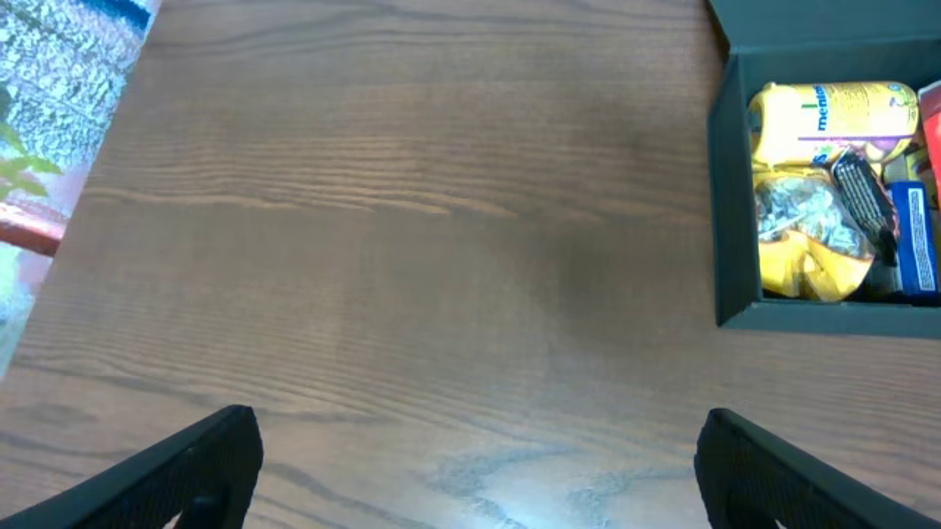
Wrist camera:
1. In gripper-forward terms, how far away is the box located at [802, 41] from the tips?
Around 28.8 centimetres
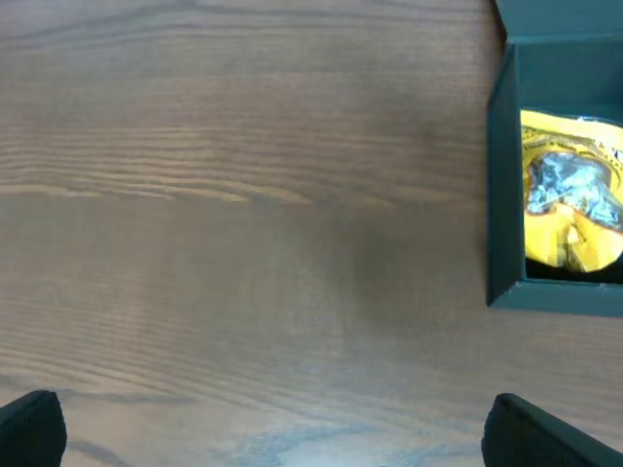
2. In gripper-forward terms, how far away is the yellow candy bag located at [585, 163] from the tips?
Around 24.2 centimetres
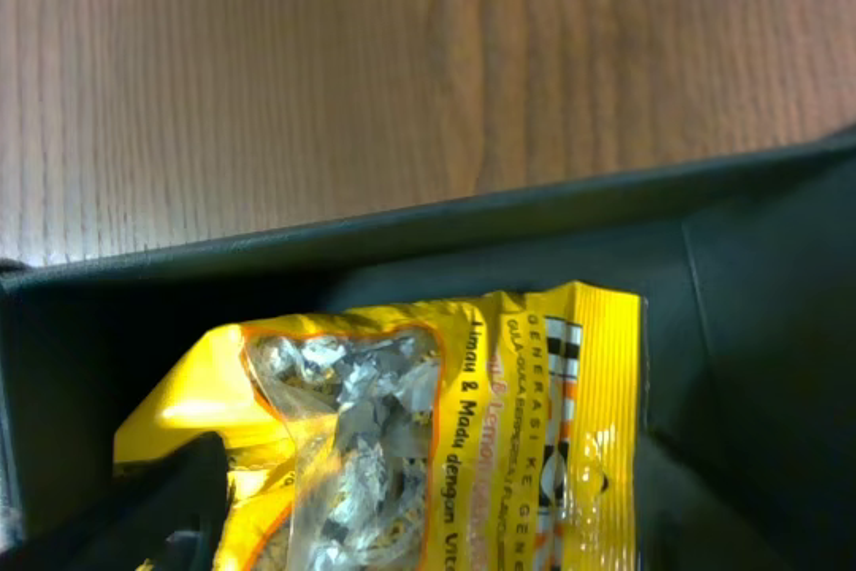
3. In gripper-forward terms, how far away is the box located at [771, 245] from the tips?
Around 5.9 centimetres
